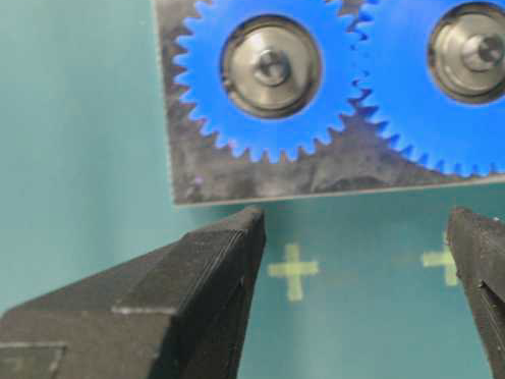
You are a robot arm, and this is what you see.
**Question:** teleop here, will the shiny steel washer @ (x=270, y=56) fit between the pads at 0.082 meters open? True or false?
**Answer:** True.

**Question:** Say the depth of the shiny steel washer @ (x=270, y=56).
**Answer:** 8.3 inches.

